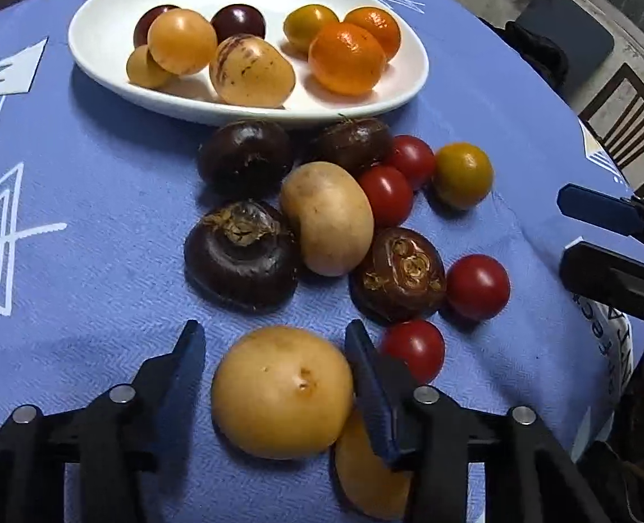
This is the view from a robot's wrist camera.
Question: What distance separates the spot at pixel [103, 226] from the camera? A rough figure will do.
Answer: Around 131 millimetres.

Question: Distance of the spot at pixel [58, 284] from the lens? A rough figure will do.
Answer: 113 millimetres.

Question: From this vantage point, how far off is the spot at pixel [555, 279]? A rough figure will do.
Answer: I'd estimate 191 millimetres.

Question: Along the viewing direction, how far away is the spot at pixel [233, 45]? A rough figure will do.
Answer: 135 millimetres or so.

